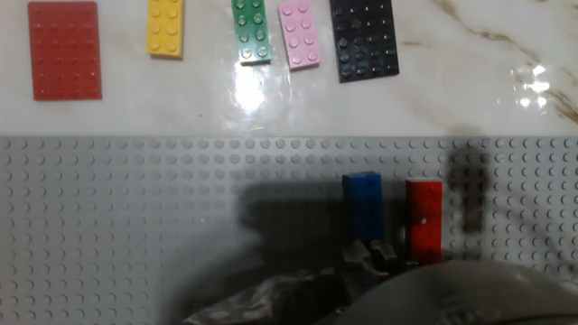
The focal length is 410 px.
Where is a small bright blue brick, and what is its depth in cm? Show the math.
Location: (362, 183)
Endpoints: (347, 209), (382, 206)
Apparent size = √((382 − 347)² + (209 − 206)²) = 35 px
Real size ≈ 1.6 cm
Distance = focal length × real size ÷ apparent size = 410 × 1.6 ÷ 35 = 18.7 cm
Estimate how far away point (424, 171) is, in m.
0.223
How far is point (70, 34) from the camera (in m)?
0.201
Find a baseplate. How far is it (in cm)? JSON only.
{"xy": [141, 218], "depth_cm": 21.1}
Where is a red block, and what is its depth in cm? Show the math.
Location: (65, 46)
Endpoints: (31, 52), (98, 48)
Apparent size = √((98 − 31)² + (52 − 48)²) = 67 px
Real size ≈ 3.2 cm
Distance = focal length × real size ÷ apparent size = 410 × 3.2 ÷ 67 = 19.6 cm
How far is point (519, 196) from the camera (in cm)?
23.0
